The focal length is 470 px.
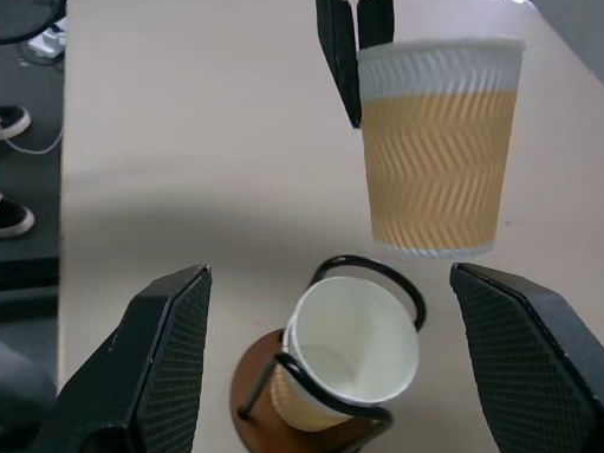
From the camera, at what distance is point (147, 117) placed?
0.463 meters

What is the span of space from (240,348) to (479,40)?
0.867 ft

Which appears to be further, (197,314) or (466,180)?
(466,180)

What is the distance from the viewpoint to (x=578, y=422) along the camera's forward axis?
6.2 cm

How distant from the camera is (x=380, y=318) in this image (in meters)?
0.286

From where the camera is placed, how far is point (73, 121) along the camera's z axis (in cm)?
43.6

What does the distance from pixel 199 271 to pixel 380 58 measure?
12.5 cm

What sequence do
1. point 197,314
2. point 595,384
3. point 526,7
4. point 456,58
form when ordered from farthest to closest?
1. point 526,7
2. point 456,58
3. point 197,314
4. point 595,384

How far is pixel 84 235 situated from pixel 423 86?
0.987 feet

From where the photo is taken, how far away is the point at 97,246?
369 millimetres

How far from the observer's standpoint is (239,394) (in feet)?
1.061

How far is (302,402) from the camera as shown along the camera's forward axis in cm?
26.7

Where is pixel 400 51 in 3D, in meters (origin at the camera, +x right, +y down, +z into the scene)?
(0.037, -0.066, 0.176)

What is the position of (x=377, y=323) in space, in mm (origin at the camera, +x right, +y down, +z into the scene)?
(46, 60, 288)

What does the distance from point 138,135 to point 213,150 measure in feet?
0.239

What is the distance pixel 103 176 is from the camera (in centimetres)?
40.9

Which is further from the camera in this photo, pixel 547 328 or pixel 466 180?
pixel 466 180

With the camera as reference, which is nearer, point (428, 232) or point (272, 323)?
point (428, 232)

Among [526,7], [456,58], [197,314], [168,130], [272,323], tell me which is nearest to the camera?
[197,314]

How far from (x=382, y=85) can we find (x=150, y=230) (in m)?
0.266

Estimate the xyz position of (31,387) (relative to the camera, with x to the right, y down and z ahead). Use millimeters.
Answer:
(-345, 205, 573)

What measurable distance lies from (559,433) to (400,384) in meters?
0.196

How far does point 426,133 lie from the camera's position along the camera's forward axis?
7.24 inches
